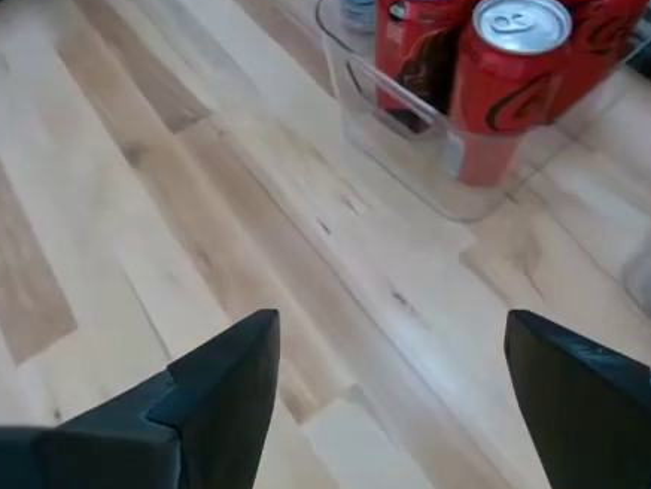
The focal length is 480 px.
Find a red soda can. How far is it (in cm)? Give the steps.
Position in the image: (513, 45)
Opposite edges: (456, 81), (551, 96)
Span in pixels = √((551 − 456)² + (96 − 81)²) = 96 px
Physical span ≈ 5.7 cm
Distance from the camera = focal length × physical span / span in pixels = 480 × 5.7 / 96 = 28.5 cm
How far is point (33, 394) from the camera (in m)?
0.312
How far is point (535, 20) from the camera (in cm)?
27.0
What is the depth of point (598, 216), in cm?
35.5
